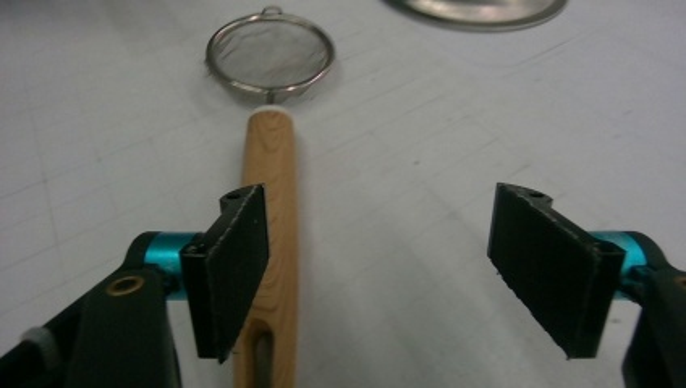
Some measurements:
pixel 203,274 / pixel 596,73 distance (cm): 23.7
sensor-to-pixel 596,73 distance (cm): 20.1
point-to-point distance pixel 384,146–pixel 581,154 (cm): 9.5
